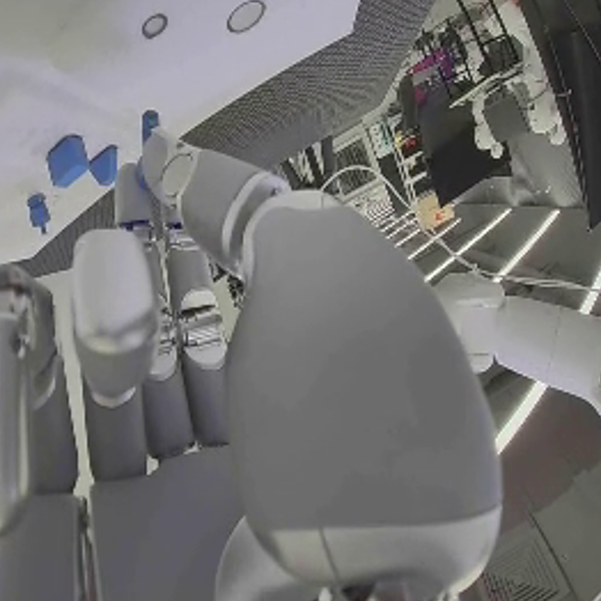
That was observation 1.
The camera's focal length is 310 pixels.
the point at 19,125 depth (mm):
97
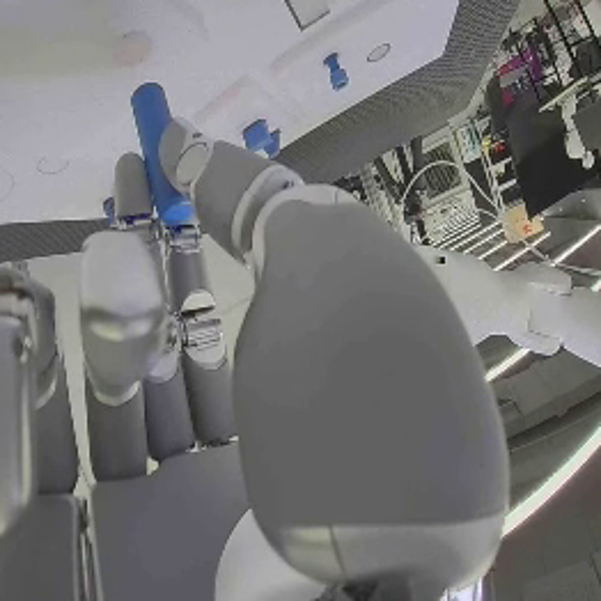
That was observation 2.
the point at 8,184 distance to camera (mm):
147
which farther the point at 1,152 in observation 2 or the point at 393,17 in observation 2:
point at 393,17 in observation 2
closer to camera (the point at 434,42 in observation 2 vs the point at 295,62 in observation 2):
point at 295,62 in observation 2
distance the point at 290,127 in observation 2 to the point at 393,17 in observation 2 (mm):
142
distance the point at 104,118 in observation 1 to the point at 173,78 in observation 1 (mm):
45
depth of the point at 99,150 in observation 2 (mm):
181
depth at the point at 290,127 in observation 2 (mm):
297
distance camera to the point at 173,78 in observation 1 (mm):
148
